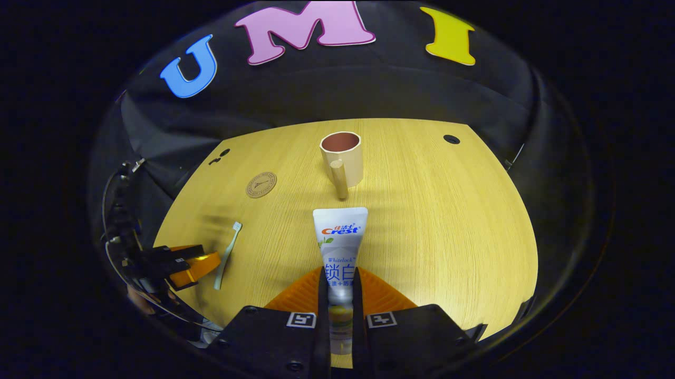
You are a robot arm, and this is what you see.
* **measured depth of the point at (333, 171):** 10.7 inches
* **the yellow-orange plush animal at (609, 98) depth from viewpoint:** not found
